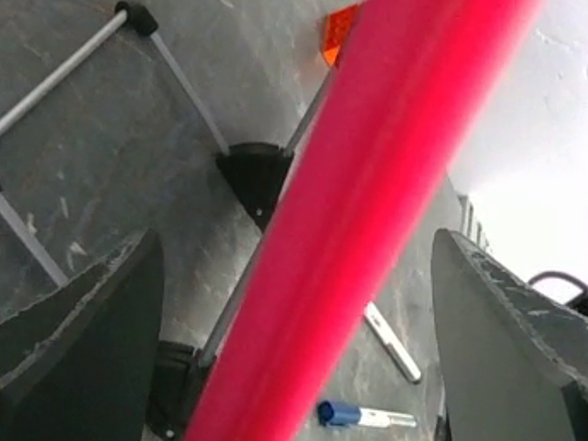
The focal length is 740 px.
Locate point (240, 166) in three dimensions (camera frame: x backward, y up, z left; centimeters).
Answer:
(-40.9, 3.0, 3.0)

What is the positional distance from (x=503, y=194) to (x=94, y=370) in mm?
873

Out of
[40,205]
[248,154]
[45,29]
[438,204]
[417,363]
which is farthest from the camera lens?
[438,204]

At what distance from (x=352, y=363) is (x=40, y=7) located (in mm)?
303

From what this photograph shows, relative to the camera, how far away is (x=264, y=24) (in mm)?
517

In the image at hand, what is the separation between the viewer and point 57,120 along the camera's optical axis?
304 millimetres

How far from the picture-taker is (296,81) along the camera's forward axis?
543 millimetres

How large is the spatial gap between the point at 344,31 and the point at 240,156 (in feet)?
0.833

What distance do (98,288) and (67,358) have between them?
0.080 ft

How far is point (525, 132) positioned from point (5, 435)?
2.841ft

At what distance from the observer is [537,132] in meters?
0.870

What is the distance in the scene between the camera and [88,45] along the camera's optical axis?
332 millimetres

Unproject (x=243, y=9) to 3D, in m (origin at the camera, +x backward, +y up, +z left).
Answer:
(-0.492, 0.143, 0.034)

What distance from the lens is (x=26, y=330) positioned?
0.100m

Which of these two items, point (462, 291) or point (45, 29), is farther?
point (45, 29)

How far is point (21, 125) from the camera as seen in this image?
285 millimetres

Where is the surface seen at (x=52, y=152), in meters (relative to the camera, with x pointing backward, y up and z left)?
(-0.297, 0.028, 0.097)

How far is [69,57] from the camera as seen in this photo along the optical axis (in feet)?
1.050

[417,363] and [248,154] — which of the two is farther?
[417,363]

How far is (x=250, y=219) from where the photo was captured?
16.84 inches

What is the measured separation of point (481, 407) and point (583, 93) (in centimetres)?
79.9

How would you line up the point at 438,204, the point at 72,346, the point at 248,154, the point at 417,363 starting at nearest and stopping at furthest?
the point at 72,346
the point at 248,154
the point at 417,363
the point at 438,204

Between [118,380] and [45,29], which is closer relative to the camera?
[118,380]
